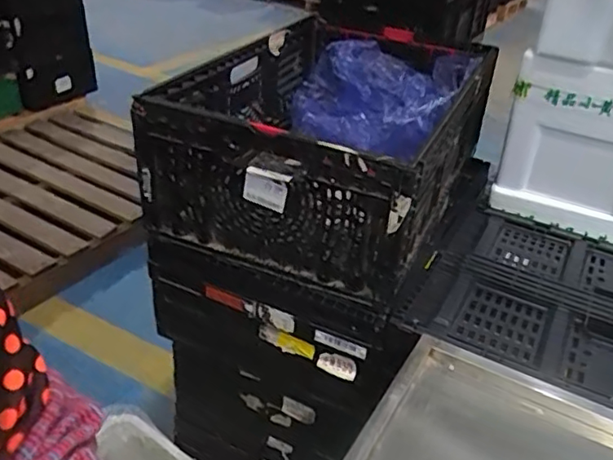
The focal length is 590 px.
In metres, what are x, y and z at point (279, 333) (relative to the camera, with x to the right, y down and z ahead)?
(-0.040, 0.152, 0.875)

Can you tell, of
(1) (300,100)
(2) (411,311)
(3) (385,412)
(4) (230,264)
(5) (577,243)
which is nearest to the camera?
(3) (385,412)

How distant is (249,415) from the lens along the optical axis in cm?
105.0

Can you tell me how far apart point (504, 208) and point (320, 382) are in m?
0.451

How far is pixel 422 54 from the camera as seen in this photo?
3.936 ft

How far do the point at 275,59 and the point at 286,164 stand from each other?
0.486 metres

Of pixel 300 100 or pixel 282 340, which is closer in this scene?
pixel 282 340

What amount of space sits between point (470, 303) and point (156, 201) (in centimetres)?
48.3

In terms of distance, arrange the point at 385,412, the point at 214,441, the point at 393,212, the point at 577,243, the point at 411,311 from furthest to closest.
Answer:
the point at 214,441 → the point at 577,243 → the point at 411,311 → the point at 393,212 → the point at 385,412

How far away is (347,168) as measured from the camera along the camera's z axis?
714mm

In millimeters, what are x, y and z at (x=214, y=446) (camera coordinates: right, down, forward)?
(-174, 412, 1130)

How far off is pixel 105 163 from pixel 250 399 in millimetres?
2058

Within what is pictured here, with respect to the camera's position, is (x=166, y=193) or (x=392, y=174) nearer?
(x=392, y=174)

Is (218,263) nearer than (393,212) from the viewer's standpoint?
No

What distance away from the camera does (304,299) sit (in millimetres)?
827

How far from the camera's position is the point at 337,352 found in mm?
835

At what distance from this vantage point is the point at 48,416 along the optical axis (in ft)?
1.106

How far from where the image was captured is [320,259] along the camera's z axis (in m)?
0.804

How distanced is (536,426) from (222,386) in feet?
1.813

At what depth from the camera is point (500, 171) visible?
1.221m

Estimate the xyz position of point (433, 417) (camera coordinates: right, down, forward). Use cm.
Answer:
(14.7, 21.7, 67.2)

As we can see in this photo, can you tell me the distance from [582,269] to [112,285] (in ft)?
5.658

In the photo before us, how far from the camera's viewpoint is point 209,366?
3.331 feet
